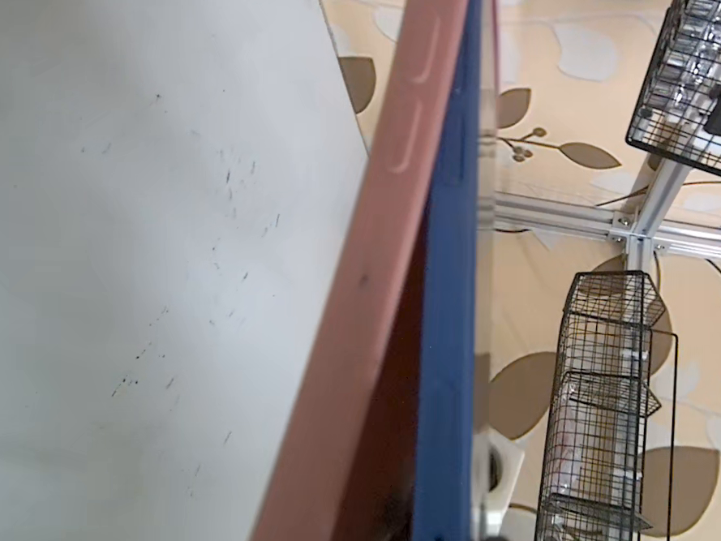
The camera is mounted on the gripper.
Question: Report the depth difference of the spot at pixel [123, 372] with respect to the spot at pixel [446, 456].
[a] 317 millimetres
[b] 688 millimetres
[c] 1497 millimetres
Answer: a

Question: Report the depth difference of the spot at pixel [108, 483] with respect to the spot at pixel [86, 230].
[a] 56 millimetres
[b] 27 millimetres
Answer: a

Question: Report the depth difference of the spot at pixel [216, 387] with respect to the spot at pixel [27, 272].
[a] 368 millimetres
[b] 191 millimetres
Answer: b

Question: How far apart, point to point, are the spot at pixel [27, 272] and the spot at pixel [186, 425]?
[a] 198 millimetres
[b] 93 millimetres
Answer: a

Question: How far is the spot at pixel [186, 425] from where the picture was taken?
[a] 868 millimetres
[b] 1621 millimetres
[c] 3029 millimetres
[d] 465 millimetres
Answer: d

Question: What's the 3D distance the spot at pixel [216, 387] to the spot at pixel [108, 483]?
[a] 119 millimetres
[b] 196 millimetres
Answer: a

